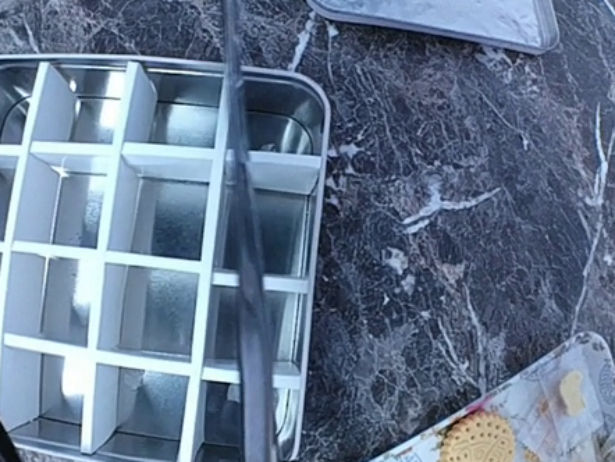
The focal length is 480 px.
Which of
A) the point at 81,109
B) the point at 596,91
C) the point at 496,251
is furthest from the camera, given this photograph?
the point at 596,91

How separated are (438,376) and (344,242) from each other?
9.3 cm

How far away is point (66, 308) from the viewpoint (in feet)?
0.738

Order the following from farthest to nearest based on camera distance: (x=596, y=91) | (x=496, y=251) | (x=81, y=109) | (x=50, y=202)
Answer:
1. (x=596, y=91)
2. (x=496, y=251)
3. (x=81, y=109)
4. (x=50, y=202)

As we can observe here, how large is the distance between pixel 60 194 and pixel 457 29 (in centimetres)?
26.4

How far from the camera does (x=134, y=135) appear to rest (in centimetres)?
21.0

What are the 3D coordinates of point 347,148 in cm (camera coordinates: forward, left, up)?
(26.6, -2.3, 4.6)

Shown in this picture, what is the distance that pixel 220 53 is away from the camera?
10.39 inches

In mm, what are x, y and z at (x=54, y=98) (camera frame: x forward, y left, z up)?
(208, 124, 67)

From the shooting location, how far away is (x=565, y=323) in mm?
272

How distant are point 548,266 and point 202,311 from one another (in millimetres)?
215

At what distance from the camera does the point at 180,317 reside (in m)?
0.234

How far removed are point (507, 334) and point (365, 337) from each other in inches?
3.54

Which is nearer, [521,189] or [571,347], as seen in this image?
[571,347]

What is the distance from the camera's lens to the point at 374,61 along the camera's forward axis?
27.8 cm

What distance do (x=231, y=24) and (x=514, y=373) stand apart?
270mm

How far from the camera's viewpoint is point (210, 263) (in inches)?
7.50

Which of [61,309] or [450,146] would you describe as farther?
[450,146]

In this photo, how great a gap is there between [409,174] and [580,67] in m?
0.178

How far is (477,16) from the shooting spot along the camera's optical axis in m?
0.293

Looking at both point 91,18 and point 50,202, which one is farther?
point 91,18

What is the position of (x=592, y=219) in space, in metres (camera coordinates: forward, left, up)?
(0.287, -0.195, 0.009)

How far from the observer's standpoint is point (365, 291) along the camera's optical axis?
10.05 inches
